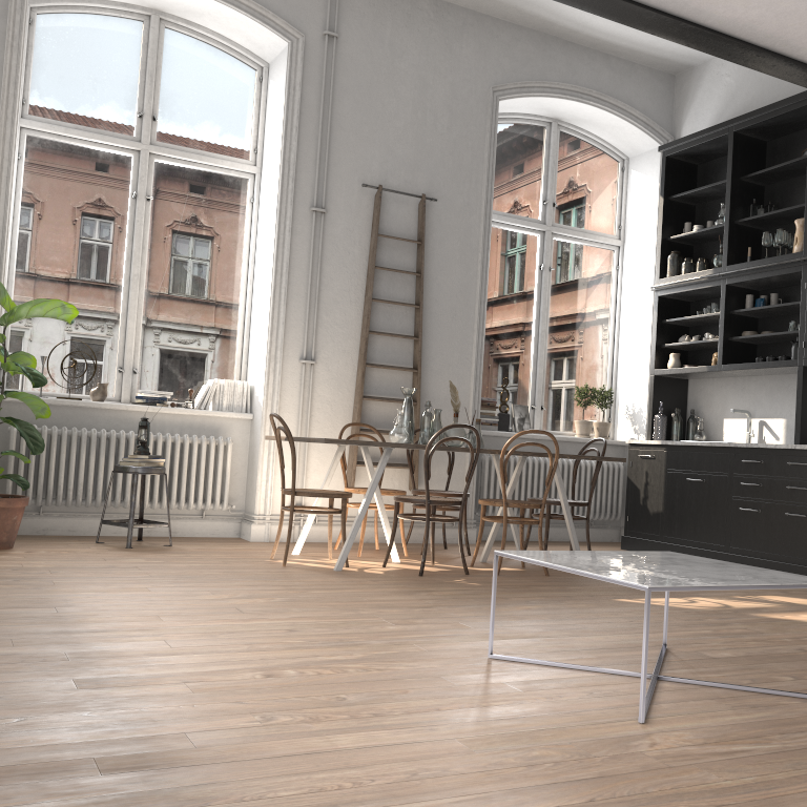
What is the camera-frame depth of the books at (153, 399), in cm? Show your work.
Opposite edges: (135, 398), (167, 400)
True size parallel to the image plane ≈ 23.3 cm
Size in the image = sqrt((167 - 135)^2 + (400 - 398)^2) = 32 px
Focal length ≈ 930 px
Distance from the camera = focal length * true size / size in the image = 930 * 23.3 / 32 = 677.2 cm
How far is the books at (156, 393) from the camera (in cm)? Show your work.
Opposite edges: (136, 394), (173, 394)
True size parallel to the image plane ≈ 27.4 cm
Size in the image = 173 - 136 = 37 px
Distance from the camera = focal length * true size / size in the image = 930 * 27.4 / 37 = 688.7 cm
